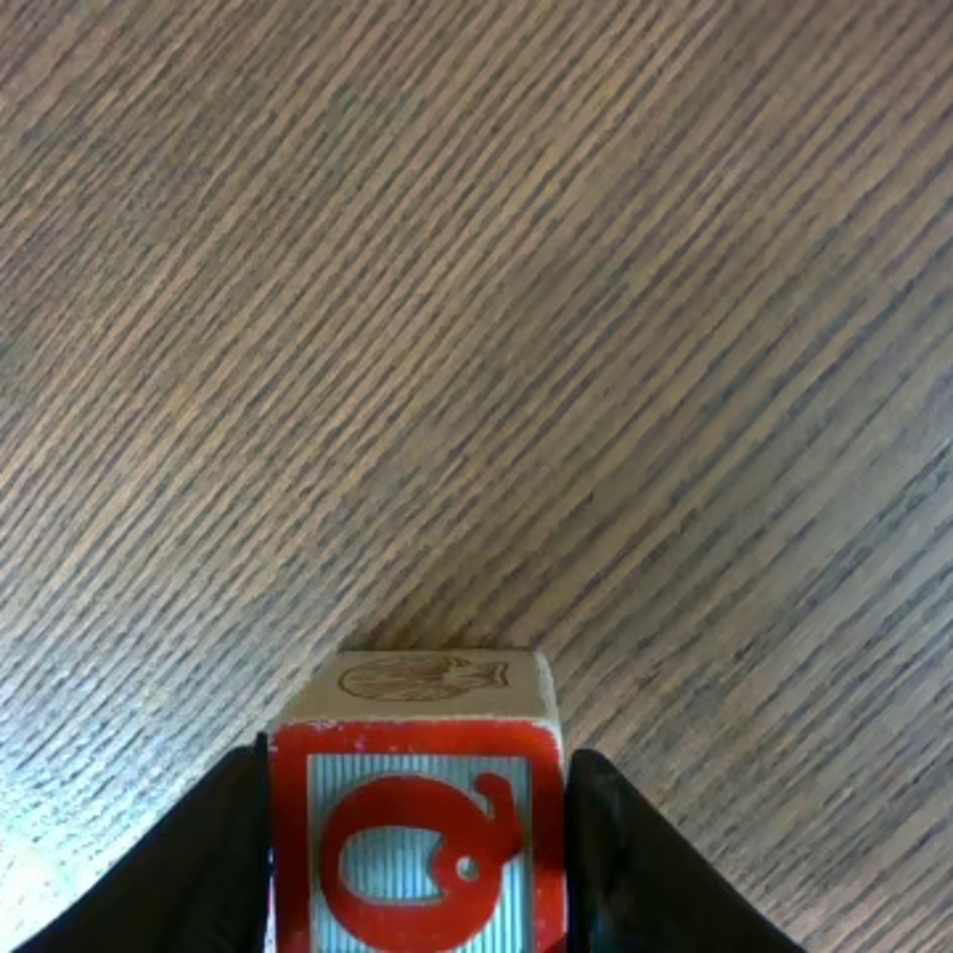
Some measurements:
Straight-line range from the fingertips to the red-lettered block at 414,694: 11 millimeters.
